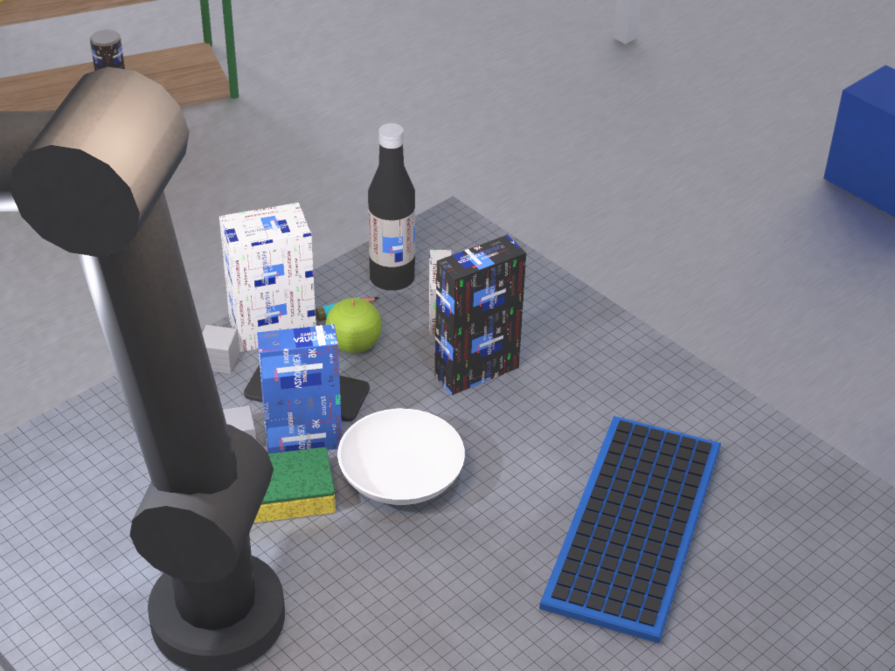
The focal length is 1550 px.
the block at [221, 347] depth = 1.88 metres
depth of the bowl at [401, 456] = 1.80 metres
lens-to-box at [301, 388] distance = 1.73 metres
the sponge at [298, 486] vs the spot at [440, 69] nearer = the sponge at [298, 486]
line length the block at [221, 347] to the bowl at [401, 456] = 0.27 metres
